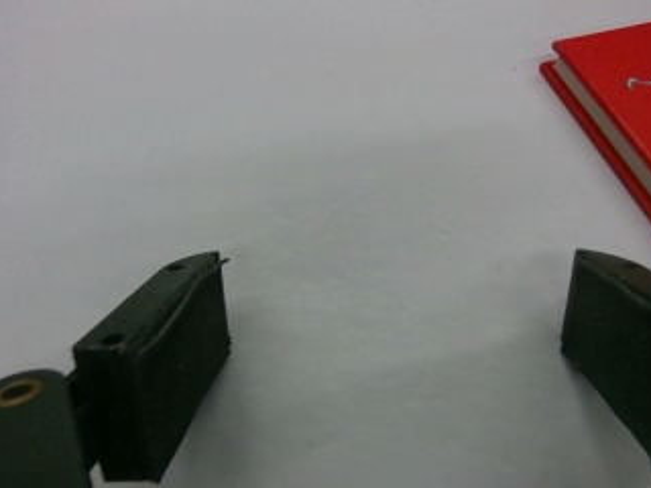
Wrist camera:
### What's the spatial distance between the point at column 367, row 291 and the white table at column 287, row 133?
5.7 cm

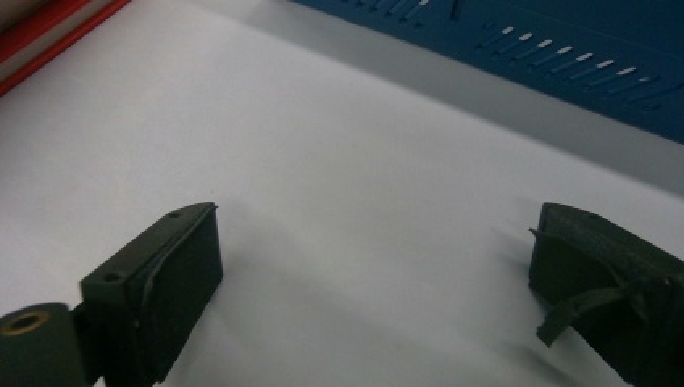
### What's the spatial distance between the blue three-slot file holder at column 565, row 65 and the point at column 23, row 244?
18.2 cm

